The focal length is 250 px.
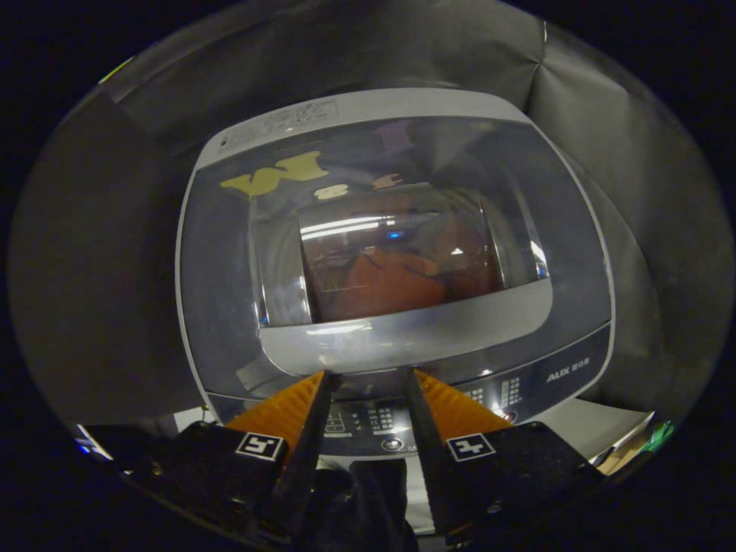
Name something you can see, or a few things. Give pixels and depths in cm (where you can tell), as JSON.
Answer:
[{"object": "lid", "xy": [405, 337], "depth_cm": 13.2}, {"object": "glass window", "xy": [398, 253]}, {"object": "label", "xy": [283, 123], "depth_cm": 17.4}, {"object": "washing machine", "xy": [582, 307], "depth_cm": 12.8}]

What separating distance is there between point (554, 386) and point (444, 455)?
5.41 inches

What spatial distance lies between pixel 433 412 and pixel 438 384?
0.027 meters

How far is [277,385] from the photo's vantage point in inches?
5.54

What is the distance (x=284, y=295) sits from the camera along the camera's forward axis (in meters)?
0.150

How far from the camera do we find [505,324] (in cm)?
12.8

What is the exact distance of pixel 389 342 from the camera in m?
0.132

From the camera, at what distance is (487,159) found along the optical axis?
15.5 cm

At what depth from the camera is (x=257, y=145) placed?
0.567 feet

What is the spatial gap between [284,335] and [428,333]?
8.4 centimetres

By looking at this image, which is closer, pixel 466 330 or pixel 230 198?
pixel 466 330

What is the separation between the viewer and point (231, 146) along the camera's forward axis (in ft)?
0.579

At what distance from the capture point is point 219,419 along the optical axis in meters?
0.141

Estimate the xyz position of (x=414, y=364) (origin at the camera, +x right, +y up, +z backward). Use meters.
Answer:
(0.027, -0.058, -0.132)

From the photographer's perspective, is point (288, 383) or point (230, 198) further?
point (230, 198)

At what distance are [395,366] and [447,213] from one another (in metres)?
0.113

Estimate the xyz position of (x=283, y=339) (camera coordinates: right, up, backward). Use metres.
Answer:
(-0.051, -0.044, -0.139)
